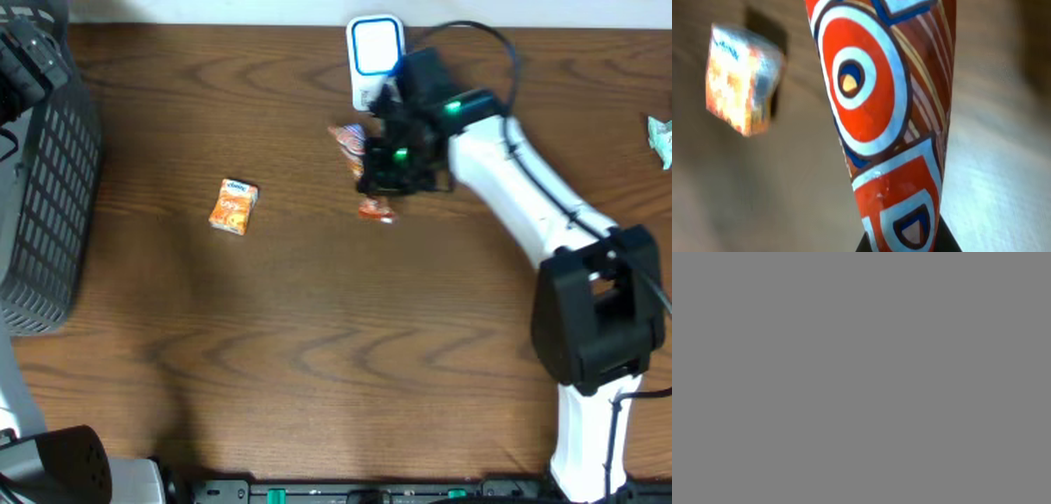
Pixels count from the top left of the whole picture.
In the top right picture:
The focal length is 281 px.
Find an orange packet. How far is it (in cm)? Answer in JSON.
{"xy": [739, 81], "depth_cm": 21.6}
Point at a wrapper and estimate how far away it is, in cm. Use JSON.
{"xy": [885, 102], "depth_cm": 5.7}
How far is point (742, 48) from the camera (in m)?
0.205
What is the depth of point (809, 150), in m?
0.248
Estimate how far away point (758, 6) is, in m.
0.230
